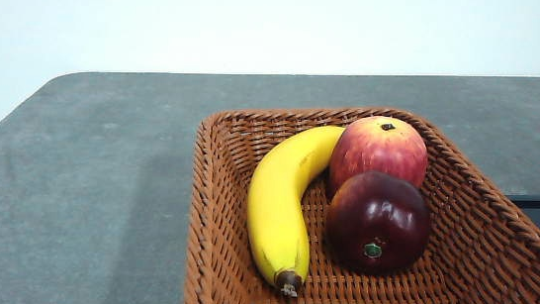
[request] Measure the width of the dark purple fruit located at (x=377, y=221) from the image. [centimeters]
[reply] around 6.1 cm
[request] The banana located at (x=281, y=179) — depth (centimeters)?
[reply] around 31.7 cm
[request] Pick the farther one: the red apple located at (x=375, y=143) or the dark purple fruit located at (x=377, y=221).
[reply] the red apple
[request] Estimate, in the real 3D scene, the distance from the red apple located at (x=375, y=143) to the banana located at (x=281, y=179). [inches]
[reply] around 2.8 in
